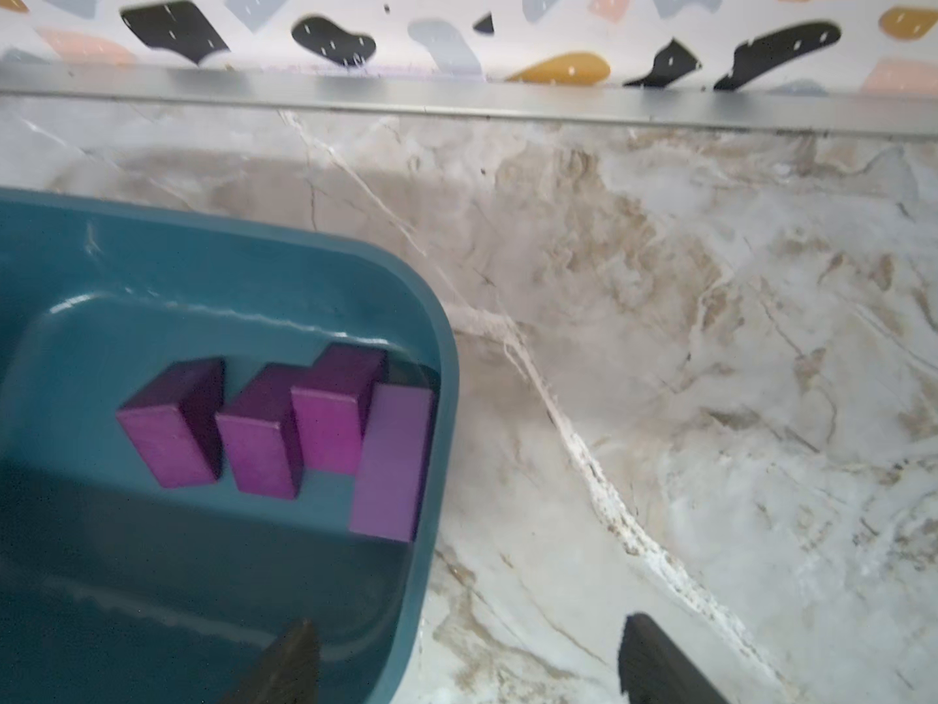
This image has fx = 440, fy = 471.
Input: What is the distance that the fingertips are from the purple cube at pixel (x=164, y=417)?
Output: 162 millimeters.
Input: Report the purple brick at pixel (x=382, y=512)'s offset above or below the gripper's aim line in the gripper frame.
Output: Down 36 millimeters.
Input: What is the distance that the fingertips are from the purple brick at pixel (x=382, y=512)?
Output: 95 millimeters.
